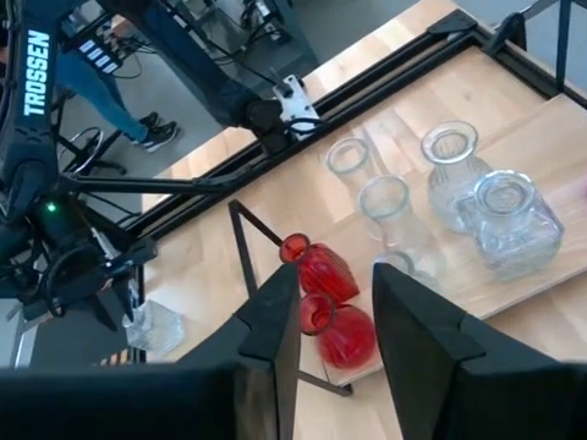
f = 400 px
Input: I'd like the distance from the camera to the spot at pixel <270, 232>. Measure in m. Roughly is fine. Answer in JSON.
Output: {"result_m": 0.52}
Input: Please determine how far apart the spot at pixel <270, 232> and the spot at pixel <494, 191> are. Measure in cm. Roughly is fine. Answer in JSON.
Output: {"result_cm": 28}
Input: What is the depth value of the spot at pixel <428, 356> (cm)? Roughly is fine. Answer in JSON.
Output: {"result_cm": 7}
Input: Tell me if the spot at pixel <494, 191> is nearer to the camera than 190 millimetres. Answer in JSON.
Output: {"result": false}
